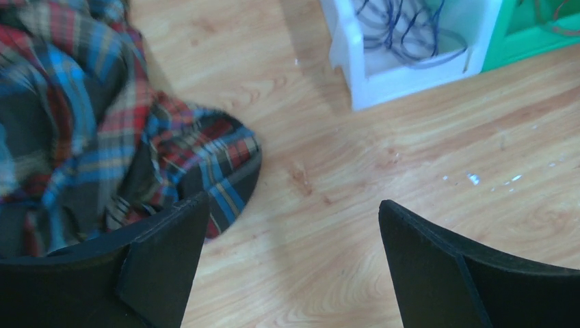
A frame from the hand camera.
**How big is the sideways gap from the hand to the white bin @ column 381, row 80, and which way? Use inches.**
2.8 inches to the right

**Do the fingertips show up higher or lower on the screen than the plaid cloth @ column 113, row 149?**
lower

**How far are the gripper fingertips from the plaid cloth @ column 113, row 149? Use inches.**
6.0 inches

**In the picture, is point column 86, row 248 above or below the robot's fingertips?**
below

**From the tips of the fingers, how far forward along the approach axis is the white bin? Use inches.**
5.3 inches

